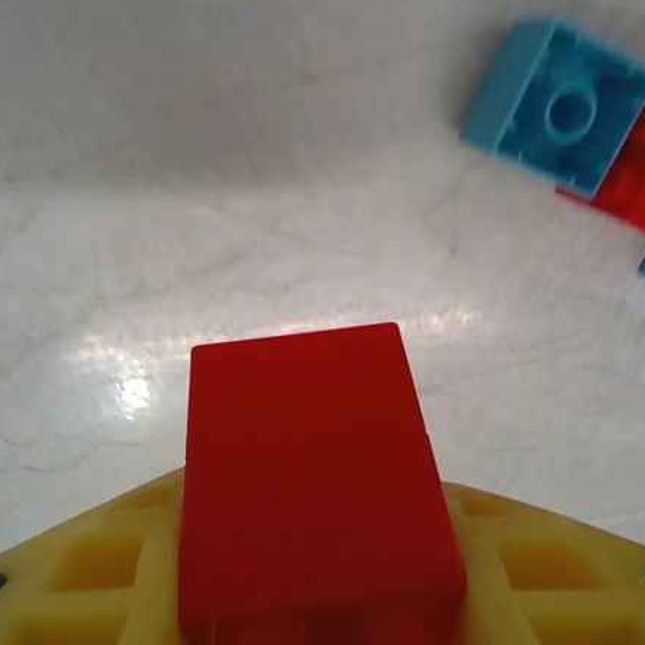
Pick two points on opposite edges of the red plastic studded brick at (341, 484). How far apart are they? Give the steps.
Actual size ≈ 3.1 cm
Edge pixels: (185, 484), (440, 484)
Size in the image = 440 − 185 = 255 px
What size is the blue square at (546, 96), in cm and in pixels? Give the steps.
Actual size ≈ 3.6 cm
Edge pixels: (490, 68), (626, 136)
Size in the image = √((626 − 490)² + (136 − 68)²) = 152 px
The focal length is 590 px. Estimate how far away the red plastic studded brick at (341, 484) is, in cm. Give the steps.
Depth = focal length × actual size / size in the image = 590 × 3.1 / 255 = 7.2 cm
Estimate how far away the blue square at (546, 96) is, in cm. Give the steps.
Depth = focal length × actual size / size in the image = 590 × 3.6 / 152 = 14.0 cm
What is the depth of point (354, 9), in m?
0.138
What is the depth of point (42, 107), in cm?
13.3
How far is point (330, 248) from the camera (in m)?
0.160
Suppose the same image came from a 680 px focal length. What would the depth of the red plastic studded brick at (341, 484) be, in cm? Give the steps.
Depth = focal length × actual size / size in the image = 680 × 3.1 / 255 = 8.3 cm
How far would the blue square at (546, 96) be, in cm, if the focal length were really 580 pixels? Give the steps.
Depth = focal length × actual size / size in the image = 580 × 3.6 / 152 = 13.7 cm
